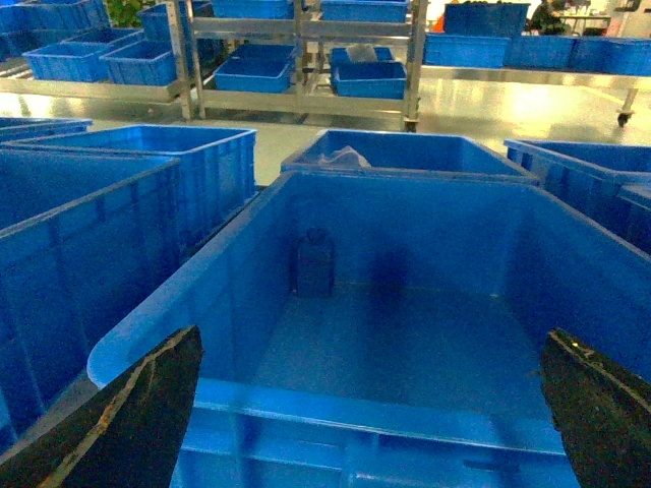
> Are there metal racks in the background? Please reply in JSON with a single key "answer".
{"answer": "yes"}
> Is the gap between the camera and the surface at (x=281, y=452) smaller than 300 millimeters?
Yes.
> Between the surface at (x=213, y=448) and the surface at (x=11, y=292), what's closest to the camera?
surface at (x=213, y=448)
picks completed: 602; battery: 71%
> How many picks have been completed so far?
So far, 602 picks have been completed.
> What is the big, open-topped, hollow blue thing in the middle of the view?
A blue plastic bin
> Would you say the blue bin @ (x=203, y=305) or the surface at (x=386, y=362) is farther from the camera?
surface at (x=386, y=362)
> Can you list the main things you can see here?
Blue bins, metal racks, dark gripper fingers, a small dark object
